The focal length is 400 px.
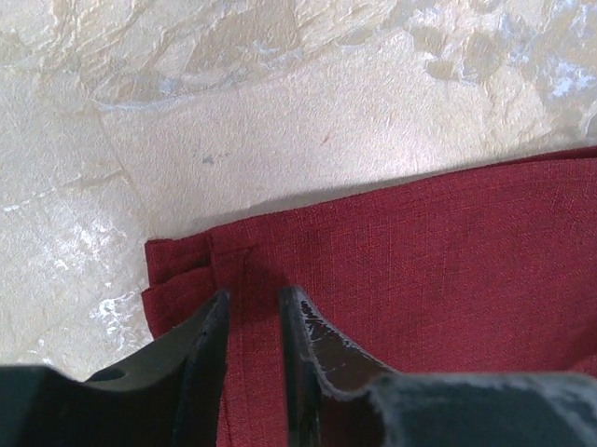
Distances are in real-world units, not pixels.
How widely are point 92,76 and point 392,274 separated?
5.11 inches

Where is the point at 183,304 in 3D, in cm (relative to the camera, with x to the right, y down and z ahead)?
(-4.2, 3.0, 14.5)

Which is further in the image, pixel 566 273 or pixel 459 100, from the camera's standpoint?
pixel 566 273

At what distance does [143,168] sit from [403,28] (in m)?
0.10

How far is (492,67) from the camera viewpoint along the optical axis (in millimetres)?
160

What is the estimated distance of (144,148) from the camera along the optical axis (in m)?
0.13

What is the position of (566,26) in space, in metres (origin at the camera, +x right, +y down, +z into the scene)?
(0.107, -0.079, 0.164)

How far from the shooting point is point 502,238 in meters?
0.17

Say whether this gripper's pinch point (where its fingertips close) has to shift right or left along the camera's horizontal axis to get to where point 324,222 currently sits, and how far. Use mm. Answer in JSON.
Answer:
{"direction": "right", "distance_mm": 24}

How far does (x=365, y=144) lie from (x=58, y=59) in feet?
0.35

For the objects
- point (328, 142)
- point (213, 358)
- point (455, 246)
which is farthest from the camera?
point (455, 246)

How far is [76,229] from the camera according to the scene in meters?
0.13

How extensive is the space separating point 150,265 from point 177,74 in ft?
0.21

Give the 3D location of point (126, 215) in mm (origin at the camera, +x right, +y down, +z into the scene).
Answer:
(-59, -3, 135)

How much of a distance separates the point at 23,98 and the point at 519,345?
8.98 inches

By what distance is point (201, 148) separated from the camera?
136 millimetres

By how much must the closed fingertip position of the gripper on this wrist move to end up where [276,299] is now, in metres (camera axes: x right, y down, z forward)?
(0.006, 0.003, 0.007)

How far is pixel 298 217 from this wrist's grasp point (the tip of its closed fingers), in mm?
32

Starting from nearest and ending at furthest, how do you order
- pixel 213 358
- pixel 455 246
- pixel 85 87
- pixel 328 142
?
pixel 213 358, pixel 85 87, pixel 328 142, pixel 455 246

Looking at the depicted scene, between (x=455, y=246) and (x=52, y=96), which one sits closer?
(x=52, y=96)

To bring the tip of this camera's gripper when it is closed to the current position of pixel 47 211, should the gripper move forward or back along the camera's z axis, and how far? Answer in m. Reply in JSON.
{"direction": "back", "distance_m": 0.020}

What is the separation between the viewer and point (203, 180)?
13.9cm

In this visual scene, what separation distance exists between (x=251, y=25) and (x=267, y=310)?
0.10 m

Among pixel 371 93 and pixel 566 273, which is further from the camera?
pixel 566 273

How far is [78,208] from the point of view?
0.13 m

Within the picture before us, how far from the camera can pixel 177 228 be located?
141 millimetres

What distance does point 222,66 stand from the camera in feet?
0.43
